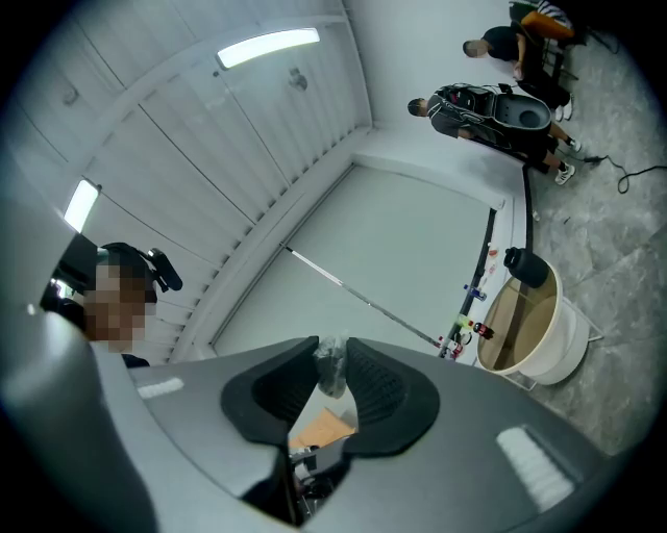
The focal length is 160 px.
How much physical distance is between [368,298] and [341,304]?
0.263 meters

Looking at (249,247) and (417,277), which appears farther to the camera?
(249,247)

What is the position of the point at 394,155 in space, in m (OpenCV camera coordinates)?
(0.861, -1.480, 1.888)

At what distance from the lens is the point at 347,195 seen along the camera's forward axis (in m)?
2.076

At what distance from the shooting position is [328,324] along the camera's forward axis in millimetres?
1423

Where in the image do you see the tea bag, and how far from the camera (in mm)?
(334, 375), 97 mm

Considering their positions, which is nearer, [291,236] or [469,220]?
[469,220]

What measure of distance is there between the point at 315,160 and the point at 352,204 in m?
0.966

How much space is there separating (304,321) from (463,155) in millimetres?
2897

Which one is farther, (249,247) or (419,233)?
(249,247)

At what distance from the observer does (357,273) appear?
155.2 centimetres

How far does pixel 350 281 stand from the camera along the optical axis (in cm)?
154.0

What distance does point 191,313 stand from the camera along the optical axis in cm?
165.9

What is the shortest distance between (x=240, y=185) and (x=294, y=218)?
0.784 metres

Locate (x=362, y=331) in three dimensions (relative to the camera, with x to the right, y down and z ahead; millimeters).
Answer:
(257, 622, 1307)

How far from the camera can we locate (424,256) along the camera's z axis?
1.407 m

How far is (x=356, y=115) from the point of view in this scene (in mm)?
2220

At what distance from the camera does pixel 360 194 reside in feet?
6.606
